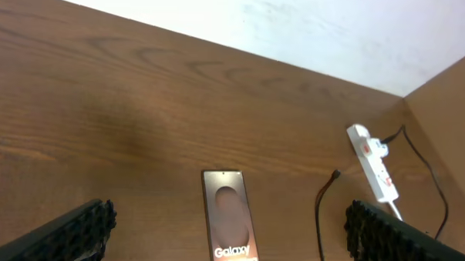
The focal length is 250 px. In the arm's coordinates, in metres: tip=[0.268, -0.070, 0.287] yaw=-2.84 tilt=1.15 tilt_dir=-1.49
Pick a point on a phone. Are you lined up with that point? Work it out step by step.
Phone: pixel (229, 220)
Spot straight below the gripper: below the picture
Offset right in the picture ≈ 0.137 m
Offset up in the picture ≈ 0.088 m
Picture right, in the arm's axes = (cos(yaw), sin(yaw)) = (cos(-2.84), sin(-2.84)) = (-0.955, -0.297)
Picture up, in the arm's axes = (-sin(yaw), cos(yaw)) = (0.297, -0.955)
Move = offset right × picture right + offset up × picture up = 0.137 × (-0.955, -0.297) + 0.088 × (0.297, -0.955) = (-0.105, -0.125) m
New position = tip + move = (0.268, -0.070) + (-0.105, -0.125) = (0.163, -0.195) m
Distance to move = √((-0.105)² + (-0.125)²) = 0.163 m
Lined up (within 0.02 m)? 0.163 ≥ 0.02, so no
